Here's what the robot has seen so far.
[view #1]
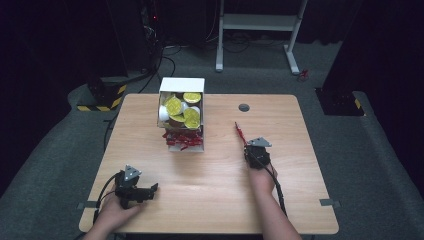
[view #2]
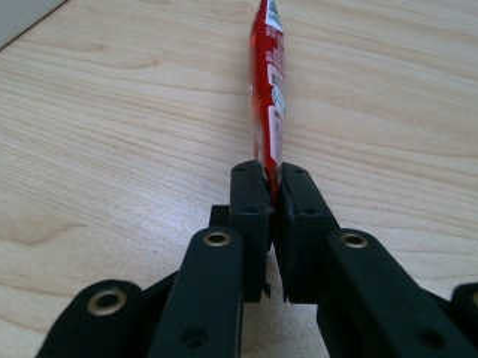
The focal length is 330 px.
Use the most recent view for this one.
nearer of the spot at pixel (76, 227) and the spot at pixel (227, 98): The spot at pixel (76, 227).
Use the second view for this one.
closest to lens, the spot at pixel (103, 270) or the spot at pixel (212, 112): The spot at pixel (103, 270).
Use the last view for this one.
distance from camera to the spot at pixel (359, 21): 0.207 m.
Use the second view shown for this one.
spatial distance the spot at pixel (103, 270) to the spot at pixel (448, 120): 0.170 m.
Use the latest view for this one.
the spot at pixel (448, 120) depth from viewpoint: 0.161 m.
